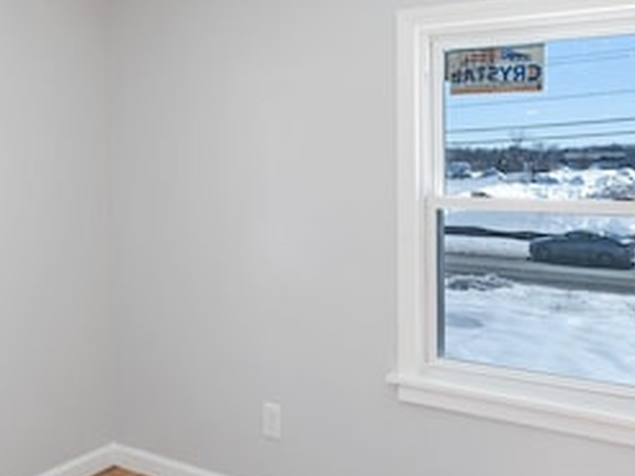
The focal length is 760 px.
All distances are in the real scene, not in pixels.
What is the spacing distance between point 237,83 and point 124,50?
0.69 m

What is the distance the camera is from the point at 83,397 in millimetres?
3667

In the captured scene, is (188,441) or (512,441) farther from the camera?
(188,441)

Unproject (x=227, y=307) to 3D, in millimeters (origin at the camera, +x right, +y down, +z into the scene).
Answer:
(-413, 302, 3453)

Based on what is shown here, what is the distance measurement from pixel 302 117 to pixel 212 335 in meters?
1.09

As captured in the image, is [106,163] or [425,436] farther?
[106,163]

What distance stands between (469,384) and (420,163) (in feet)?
2.83

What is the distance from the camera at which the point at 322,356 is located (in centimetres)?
323

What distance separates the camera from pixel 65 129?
3.44m

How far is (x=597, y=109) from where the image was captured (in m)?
2.72

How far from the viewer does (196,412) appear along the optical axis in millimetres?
3592

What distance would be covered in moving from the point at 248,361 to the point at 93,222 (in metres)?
1.02

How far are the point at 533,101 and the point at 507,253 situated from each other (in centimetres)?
58

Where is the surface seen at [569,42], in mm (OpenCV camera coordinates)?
(901, -711, 2736)

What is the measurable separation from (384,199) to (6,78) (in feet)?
5.49

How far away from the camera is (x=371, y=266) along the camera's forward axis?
3082 mm

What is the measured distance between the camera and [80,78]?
349 cm

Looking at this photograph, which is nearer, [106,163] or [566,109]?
[566,109]

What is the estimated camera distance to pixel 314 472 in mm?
3304

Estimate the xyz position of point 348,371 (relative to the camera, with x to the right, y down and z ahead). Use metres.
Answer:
(0.12, 0.53, 3.18)

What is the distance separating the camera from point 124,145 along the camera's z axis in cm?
365
